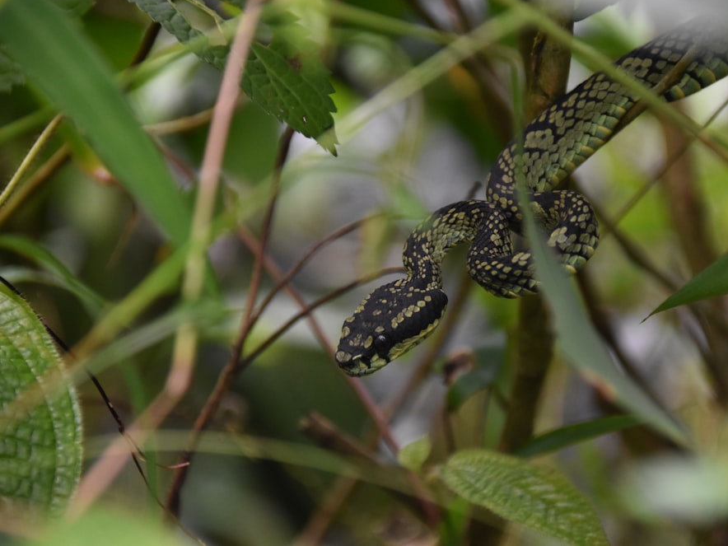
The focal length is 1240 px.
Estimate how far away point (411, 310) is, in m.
0.49
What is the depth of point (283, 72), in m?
0.39
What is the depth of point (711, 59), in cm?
44.8
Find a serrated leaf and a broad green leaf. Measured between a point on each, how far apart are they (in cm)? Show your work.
Serrated leaf: pixel (291, 89), depth ≈ 38.9 cm
Broad green leaf: pixel (592, 344), depth ≈ 29.1 cm
Difference across the image ≈ 10.9 cm
Depth difference = 38.9 − 29.1 = 9.8 cm
Total distance = √(difference across the image² + depth difference²) = √(10.9² + 9.8²) = 14.7 cm
